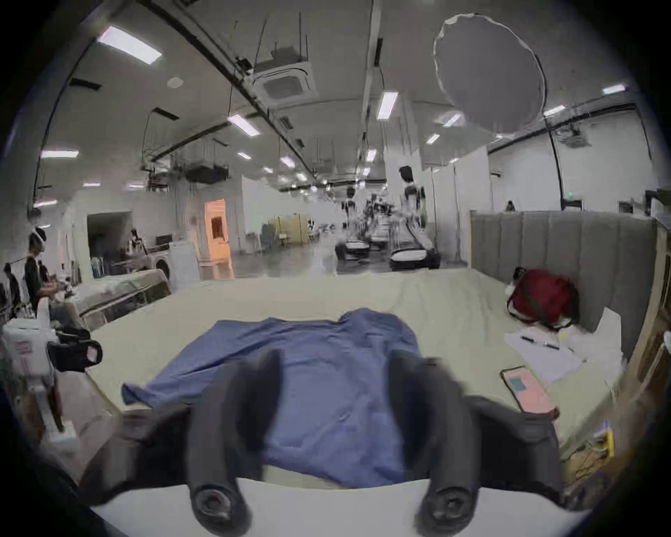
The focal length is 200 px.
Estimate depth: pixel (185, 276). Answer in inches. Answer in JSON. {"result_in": 93.6}
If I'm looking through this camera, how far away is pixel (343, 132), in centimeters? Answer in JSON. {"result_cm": 705.2}
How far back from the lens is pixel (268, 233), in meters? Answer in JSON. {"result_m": 6.880}
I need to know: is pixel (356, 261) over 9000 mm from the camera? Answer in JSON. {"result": false}
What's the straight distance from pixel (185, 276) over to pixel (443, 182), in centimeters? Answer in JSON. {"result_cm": 475.2}
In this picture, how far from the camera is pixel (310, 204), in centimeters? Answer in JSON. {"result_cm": 794.8}
